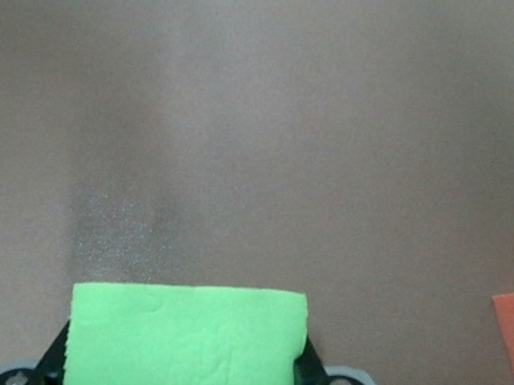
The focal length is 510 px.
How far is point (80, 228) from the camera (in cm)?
19.8
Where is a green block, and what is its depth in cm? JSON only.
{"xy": [178, 371], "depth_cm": 12.1}
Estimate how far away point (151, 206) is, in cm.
20.1
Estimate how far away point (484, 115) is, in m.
0.21
